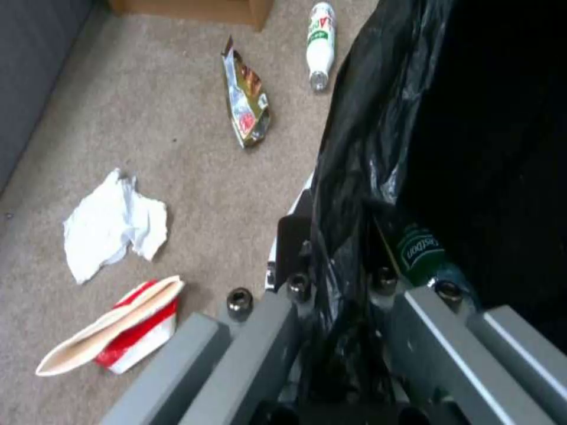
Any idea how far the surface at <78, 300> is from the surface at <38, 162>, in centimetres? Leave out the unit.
26.9
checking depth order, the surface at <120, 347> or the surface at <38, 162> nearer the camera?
surface at <120, 347>
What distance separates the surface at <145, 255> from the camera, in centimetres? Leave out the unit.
41.4
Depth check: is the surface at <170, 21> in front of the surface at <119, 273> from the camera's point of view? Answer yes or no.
No
